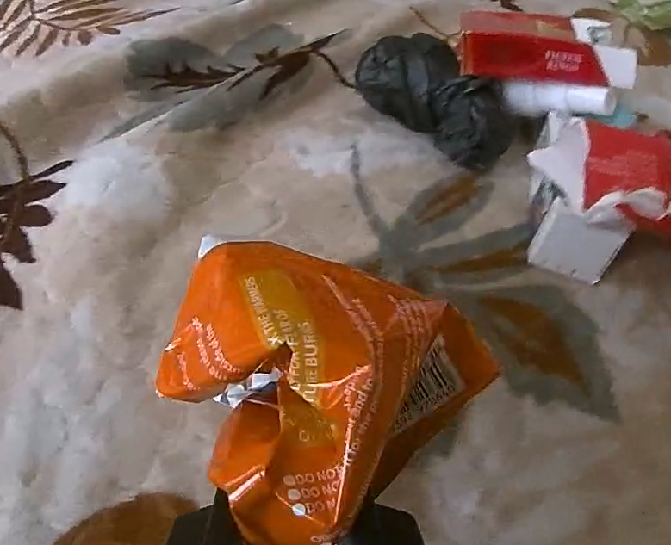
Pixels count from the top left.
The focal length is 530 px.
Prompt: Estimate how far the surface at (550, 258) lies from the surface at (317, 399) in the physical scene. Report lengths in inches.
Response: 6.6

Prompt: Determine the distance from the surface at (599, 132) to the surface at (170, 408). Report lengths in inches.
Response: 7.9

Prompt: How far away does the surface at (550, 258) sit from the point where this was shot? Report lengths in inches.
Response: 8.5

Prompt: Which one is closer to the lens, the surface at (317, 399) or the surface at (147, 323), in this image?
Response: surface at (317, 399)

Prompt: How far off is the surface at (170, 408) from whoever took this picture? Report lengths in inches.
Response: 6.5

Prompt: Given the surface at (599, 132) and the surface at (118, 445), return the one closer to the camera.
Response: surface at (118, 445)

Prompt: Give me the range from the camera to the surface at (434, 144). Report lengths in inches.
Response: 10.2

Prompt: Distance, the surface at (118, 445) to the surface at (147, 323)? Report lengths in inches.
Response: 1.9

